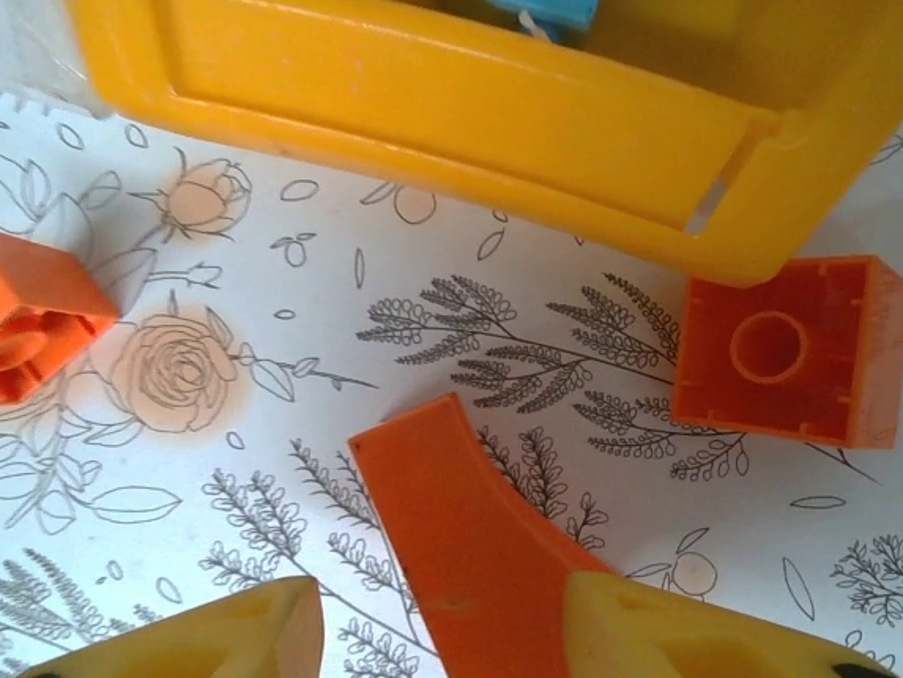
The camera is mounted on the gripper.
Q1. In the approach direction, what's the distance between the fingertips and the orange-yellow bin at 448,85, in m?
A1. 0.032 m.

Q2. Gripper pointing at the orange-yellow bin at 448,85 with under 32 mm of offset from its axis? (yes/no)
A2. No.

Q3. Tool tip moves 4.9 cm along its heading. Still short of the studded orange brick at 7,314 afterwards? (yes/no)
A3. No.

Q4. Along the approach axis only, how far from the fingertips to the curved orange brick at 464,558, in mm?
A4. 5 mm.

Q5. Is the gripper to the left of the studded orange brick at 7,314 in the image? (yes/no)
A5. No.

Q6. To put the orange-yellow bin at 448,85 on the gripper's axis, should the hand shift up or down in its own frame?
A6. Up.

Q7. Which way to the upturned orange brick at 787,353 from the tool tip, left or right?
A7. Right.

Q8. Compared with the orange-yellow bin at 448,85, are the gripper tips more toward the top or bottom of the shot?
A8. Bottom.

